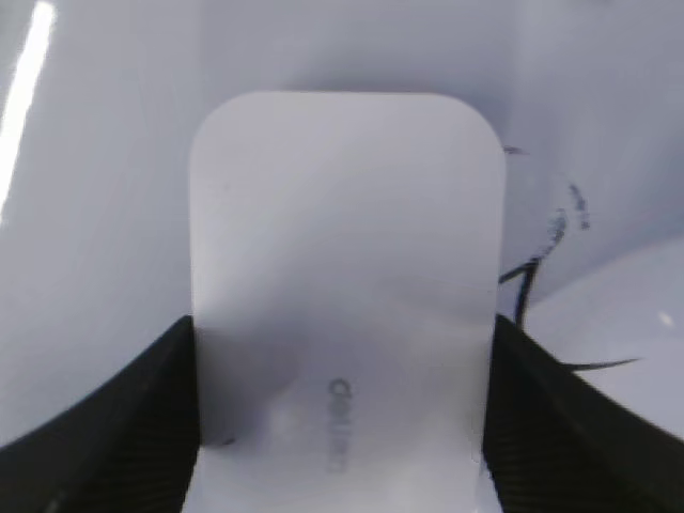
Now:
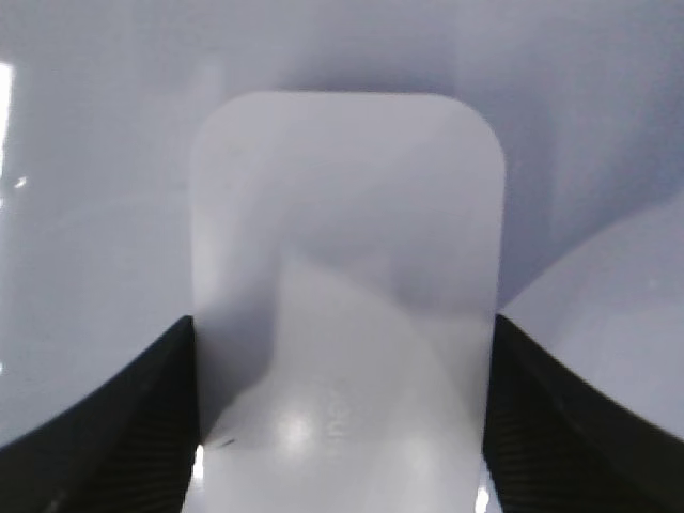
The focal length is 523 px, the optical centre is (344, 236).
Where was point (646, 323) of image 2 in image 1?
out of view
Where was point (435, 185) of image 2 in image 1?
out of view
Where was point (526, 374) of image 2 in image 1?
on the gripper
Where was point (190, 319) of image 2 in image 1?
on the gripper
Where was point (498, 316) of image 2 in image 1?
on the gripper
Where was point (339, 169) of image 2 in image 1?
out of view
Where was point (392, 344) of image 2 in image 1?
out of view
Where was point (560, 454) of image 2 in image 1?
on the gripper
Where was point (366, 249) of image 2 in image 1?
out of view
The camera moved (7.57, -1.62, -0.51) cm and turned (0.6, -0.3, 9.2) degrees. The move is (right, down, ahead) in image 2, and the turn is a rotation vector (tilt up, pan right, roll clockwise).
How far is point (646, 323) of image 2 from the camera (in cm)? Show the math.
Match in image 1: out of view, so can't triangulate
Estimated depth ≈ 14.5 cm
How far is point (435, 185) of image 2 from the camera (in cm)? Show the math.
Match in image 1: out of view, so can't triangulate
Estimated depth ≈ 10.0 cm
